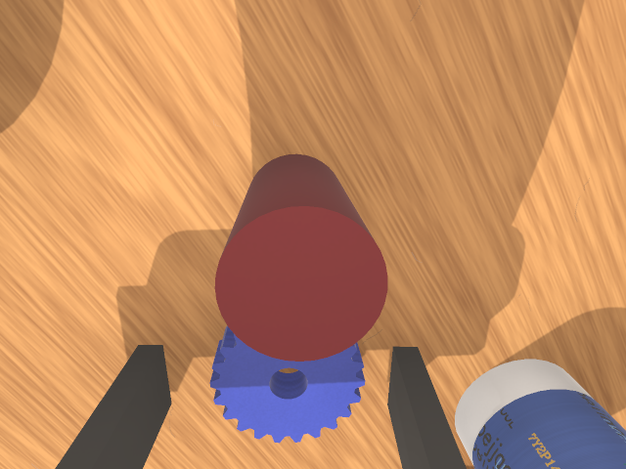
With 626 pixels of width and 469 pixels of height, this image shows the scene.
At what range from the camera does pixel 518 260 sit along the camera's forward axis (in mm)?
125

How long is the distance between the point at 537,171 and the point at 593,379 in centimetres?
8.4

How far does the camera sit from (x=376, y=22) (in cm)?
10.0

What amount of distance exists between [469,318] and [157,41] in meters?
0.122

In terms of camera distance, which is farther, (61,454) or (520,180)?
(61,454)

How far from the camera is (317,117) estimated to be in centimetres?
10.6

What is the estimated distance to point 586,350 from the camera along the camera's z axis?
0.453ft

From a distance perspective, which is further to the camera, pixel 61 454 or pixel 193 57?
pixel 61 454

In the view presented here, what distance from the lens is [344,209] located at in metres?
0.064

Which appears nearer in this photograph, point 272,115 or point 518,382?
point 272,115

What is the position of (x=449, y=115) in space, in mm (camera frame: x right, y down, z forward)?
(37, -32, 108)

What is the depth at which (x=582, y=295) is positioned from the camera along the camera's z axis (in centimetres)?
13.0

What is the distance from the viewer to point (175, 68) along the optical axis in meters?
0.100

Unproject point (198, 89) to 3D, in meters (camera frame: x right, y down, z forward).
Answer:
(-0.030, -0.037, 0.102)

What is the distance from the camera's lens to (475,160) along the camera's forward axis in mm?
113

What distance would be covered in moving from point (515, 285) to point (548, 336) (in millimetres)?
25

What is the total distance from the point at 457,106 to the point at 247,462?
0.459 feet
